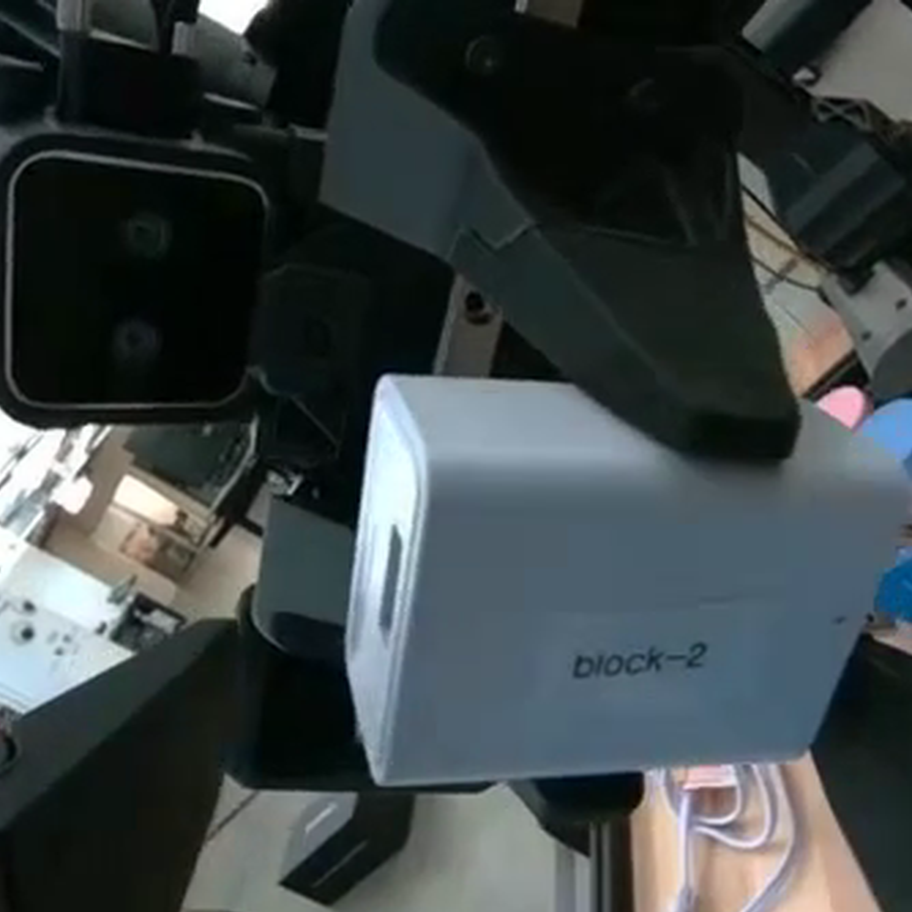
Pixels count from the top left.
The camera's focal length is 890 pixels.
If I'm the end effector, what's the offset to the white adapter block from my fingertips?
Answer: Right: 0.4 cm; up: 1.8 cm; back: 1.8 cm.
